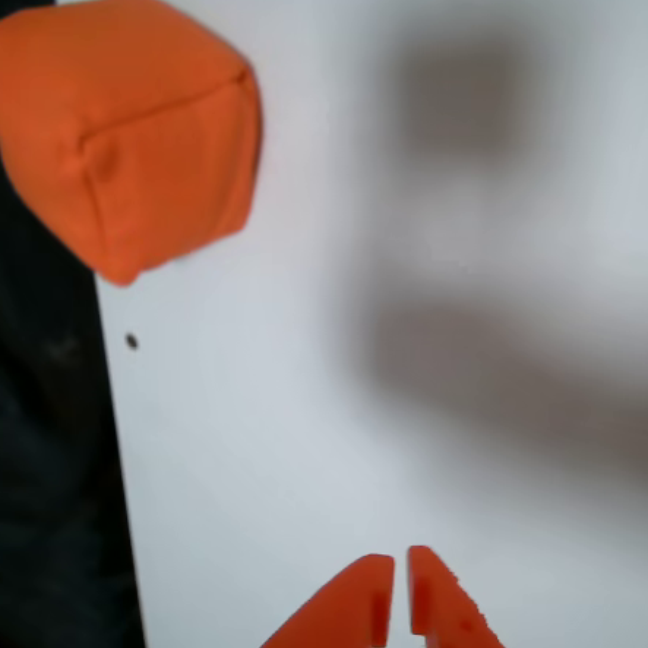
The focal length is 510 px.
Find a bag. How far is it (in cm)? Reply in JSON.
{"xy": [122, 123], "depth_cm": 13.0}
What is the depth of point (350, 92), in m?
0.142
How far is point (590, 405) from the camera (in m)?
0.145
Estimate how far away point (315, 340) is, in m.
0.181
